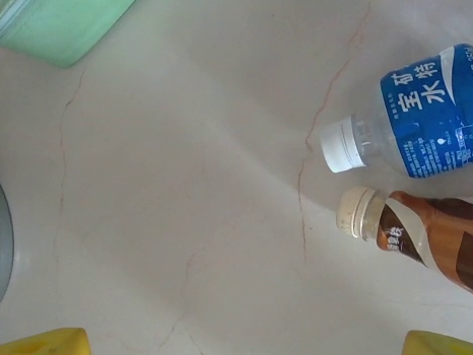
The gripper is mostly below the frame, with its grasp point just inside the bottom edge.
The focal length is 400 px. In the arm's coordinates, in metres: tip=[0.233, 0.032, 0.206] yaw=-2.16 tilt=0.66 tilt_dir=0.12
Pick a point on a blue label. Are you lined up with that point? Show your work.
Blue label: at (440, 102)
Where the gripper would land if lowered straight down: (375, 261)
Error right in the picture ≈ 0.040 m
Error up in the picture ≈ 0.087 m
Picture right, in the arm's axes = (cos(yaw), sin(yaw)) = (cos(-2.16), sin(-2.16)) = (-0.556, -0.831)
Picture up, in the arm's axes = (-sin(yaw), cos(yaw)) = (0.831, -0.556)
Move = error right · picture right + error up · picture up = 0.040 · (-0.556, -0.831) + 0.087 · (0.831, -0.556) = (0.050, -0.082) m
Goal = tip + move = (0.233, 0.032) + (0.050, -0.082) = (0.283, -0.050) m
Distance to move = √(0.050² + (-0.082)²) = 0.096 m
Lined up (within 0.02 m)? 0.096 ≥ 0.02, so no
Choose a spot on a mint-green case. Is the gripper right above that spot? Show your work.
Mint-green case: at (47, 11)
Where the gripper would land if lowered straight down: (375, 261)
Error right in the picture ≈ -0.247 m
Error up in the picture ≈ 0.196 m
Picture right, in the arm's axes = (cos(yaw), sin(yaw)) = (cos(-2.16), sin(-2.16)) = (-0.556, -0.831)
Picture up, in the arm's axes = (-sin(yaw), cos(yaw)) = (0.831, -0.556)
Move = error right · picture right + error up · picture up = -0.247 · (-0.556, -0.831) + 0.196 · (0.831, -0.556) = (0.300, 0.096) m
Goal = tip + move = (0.233, 0.032) + (0.300, 0.096) = (0.533, 0.128) m
Distance to move = √(0.300² + 0.096²) = 0.315 m
Lined up (within 0.02 m)? 0.315 ≥ 0.02, so no
